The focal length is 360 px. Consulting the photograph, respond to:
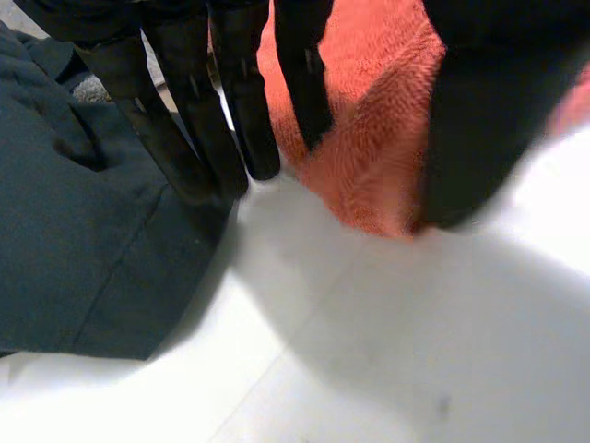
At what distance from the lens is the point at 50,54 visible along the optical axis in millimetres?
268

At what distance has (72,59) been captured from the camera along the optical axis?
0.856ft

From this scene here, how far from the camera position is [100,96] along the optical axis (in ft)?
0.814
